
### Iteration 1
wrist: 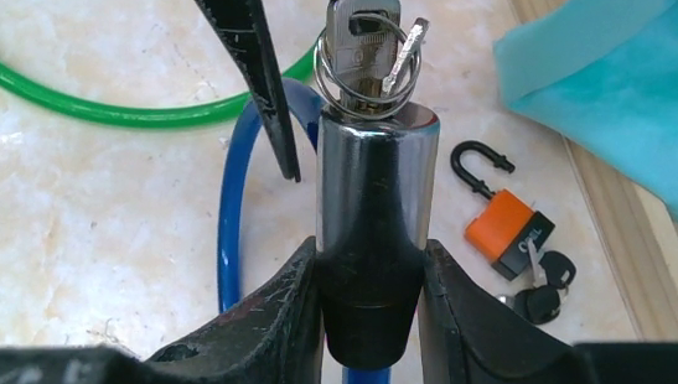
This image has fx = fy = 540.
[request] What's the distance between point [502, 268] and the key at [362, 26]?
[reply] 25.4 centimeters
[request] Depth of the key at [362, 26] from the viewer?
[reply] 10.2 centimeters

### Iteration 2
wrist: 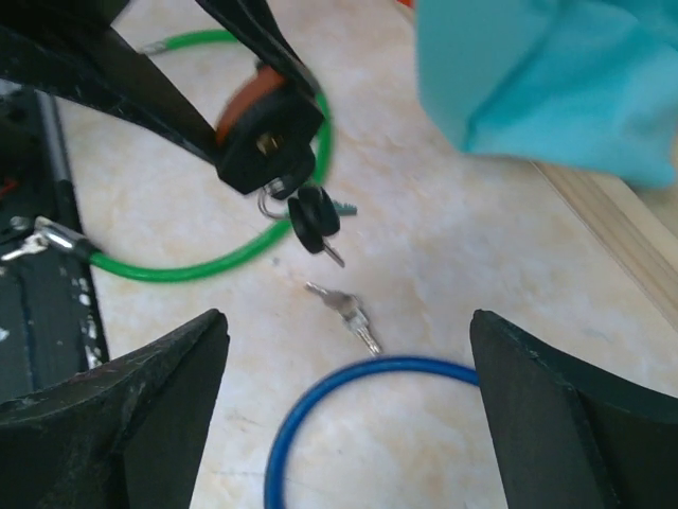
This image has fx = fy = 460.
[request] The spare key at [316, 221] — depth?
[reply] 17.7 centimeters
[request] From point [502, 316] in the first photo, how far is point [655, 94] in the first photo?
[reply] 29.8 centimeters
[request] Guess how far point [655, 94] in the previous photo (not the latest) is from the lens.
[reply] 31.9 centimeters

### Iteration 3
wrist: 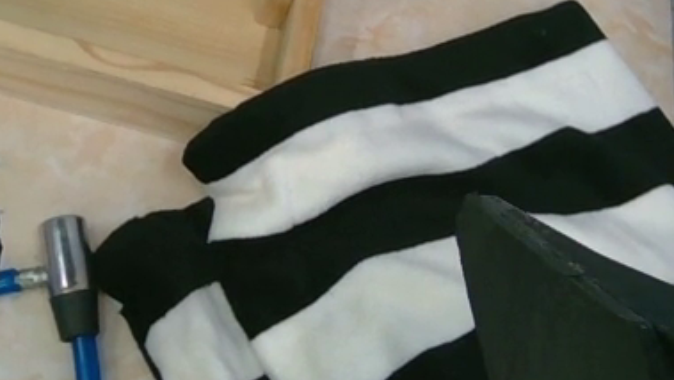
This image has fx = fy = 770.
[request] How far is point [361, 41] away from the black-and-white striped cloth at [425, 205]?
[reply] 13.9 centimeters
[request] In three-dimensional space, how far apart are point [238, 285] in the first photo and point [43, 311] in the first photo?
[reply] 10.3 centimeters
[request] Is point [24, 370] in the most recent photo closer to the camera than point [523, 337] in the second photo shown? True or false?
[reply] false
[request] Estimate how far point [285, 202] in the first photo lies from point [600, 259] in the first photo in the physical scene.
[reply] 21.4 centimeters
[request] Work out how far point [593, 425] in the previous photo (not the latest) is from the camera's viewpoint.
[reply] 7.2 centimeters
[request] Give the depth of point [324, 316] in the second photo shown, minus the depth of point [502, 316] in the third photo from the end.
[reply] 28.3 centimeters
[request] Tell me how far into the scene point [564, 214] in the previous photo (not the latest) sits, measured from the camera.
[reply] 35.6 centimeters
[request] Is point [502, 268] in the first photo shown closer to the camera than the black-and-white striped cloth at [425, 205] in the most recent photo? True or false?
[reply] true
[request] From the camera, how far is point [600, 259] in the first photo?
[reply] 34.9 centimeters
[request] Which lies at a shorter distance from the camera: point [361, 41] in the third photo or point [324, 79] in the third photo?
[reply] point [324, 79] in the third photo
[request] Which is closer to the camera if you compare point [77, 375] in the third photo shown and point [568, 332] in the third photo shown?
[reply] point [568, 332] in the third photo shown
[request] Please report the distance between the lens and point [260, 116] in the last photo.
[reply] 40.1 centimeters
